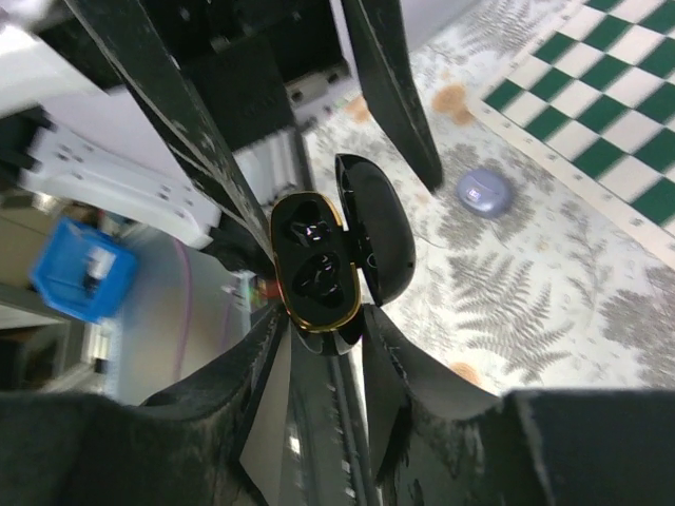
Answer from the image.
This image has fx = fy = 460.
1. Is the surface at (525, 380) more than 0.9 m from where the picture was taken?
No.
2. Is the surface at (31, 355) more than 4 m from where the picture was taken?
No.
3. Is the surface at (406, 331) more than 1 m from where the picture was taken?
No.
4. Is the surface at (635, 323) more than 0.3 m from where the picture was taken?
Yes.
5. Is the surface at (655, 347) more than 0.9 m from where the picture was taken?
No.
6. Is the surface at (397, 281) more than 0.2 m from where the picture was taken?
No.
